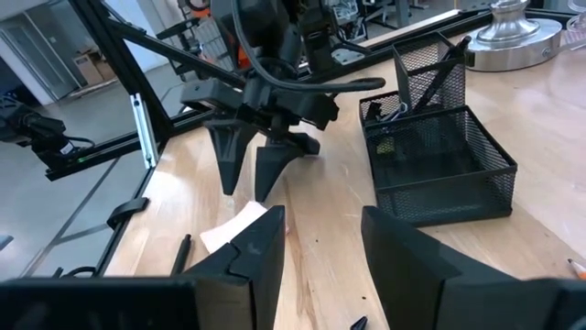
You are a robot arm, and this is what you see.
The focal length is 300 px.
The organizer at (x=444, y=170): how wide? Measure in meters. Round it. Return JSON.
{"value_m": 0.13}
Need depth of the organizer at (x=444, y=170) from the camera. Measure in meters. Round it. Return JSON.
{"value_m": 0.30}
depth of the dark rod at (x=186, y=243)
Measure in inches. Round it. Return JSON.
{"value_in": 13}
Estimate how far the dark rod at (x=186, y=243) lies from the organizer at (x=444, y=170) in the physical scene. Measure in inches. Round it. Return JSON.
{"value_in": 11}
